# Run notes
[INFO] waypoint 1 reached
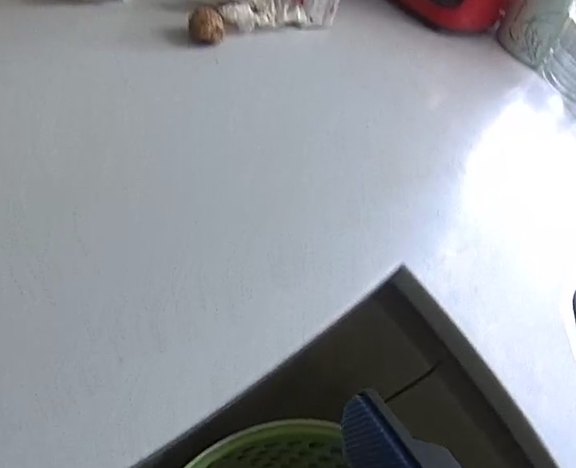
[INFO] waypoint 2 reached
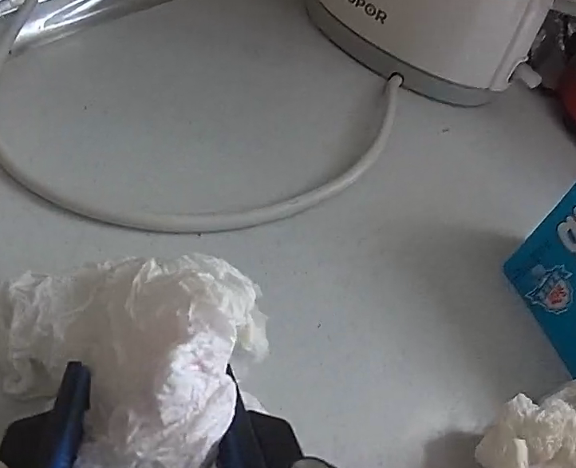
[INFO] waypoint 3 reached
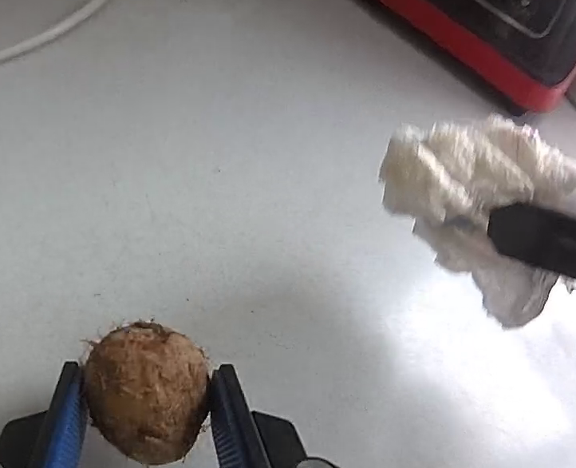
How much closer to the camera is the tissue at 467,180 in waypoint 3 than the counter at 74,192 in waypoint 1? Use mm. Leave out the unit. 133
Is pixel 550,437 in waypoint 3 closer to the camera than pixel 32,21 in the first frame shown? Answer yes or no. yes
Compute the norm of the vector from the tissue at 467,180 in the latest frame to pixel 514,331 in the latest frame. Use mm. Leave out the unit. 118
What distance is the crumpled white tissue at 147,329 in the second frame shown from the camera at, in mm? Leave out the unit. 104
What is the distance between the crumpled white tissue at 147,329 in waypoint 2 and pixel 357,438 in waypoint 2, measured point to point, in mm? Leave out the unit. 84
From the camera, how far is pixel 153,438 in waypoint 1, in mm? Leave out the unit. 205
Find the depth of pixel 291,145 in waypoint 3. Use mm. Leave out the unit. 231
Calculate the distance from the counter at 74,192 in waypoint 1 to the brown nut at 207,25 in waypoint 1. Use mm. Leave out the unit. 203
